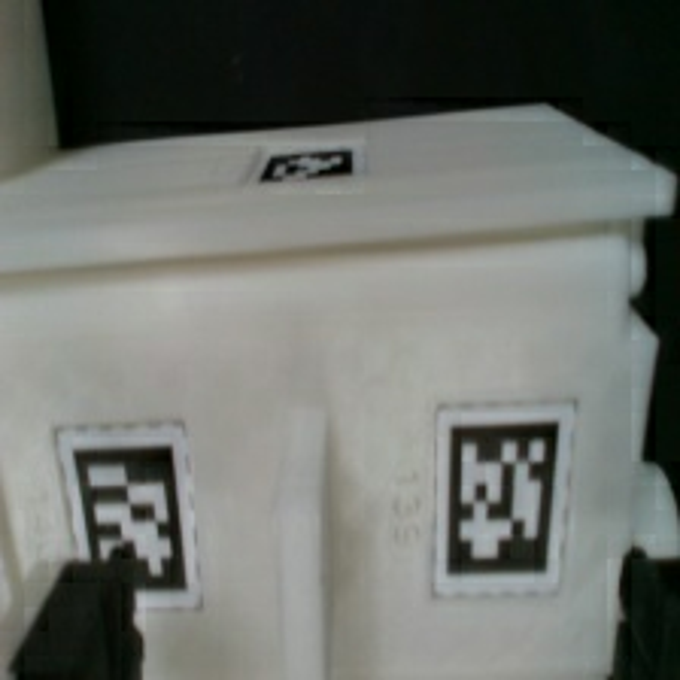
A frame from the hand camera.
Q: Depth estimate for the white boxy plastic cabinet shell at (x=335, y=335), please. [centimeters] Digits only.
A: 8.8
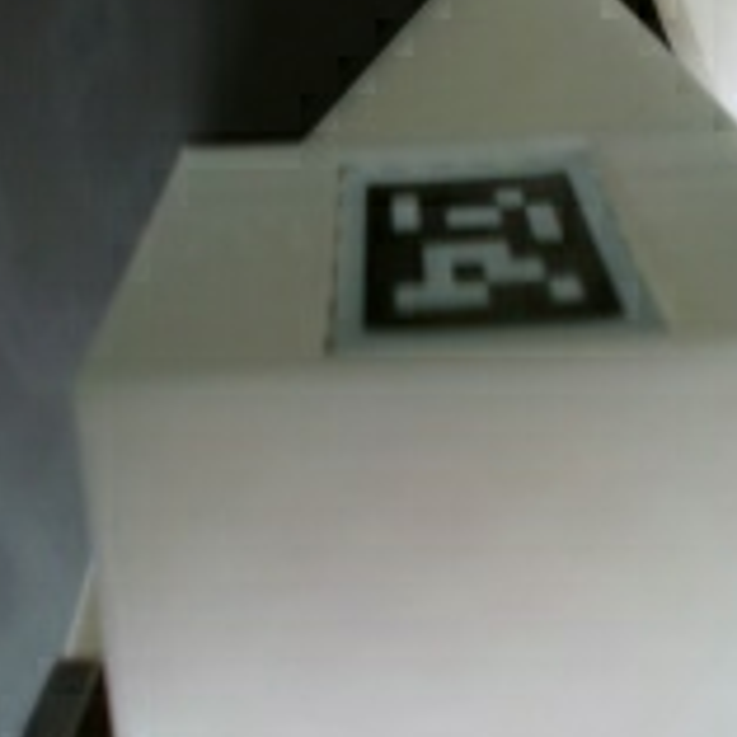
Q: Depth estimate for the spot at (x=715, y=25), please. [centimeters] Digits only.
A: 18.3
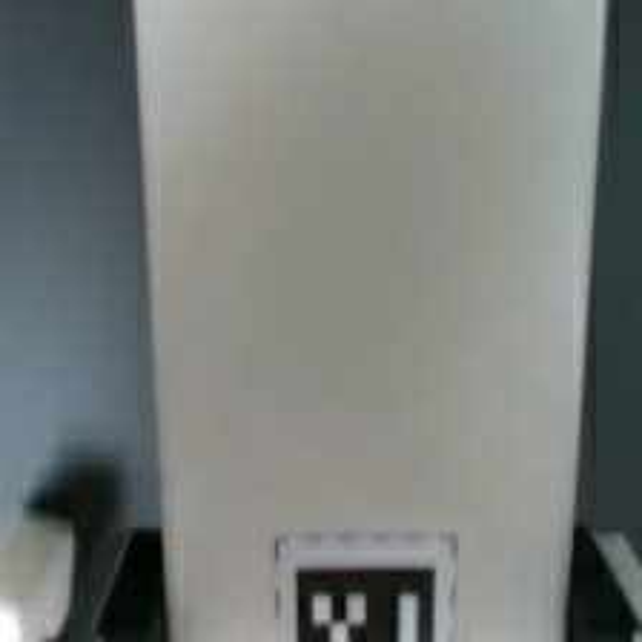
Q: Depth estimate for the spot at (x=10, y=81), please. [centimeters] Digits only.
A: 14.9
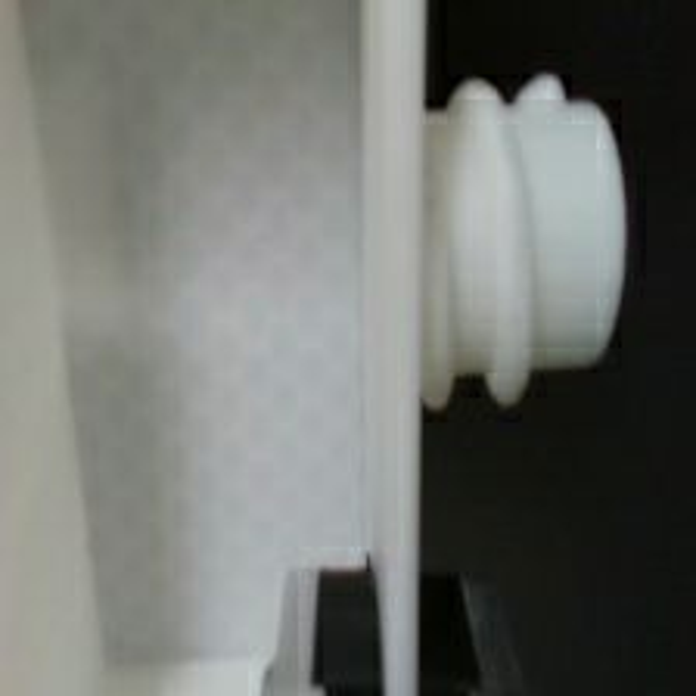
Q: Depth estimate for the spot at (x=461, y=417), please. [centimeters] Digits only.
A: 10.6
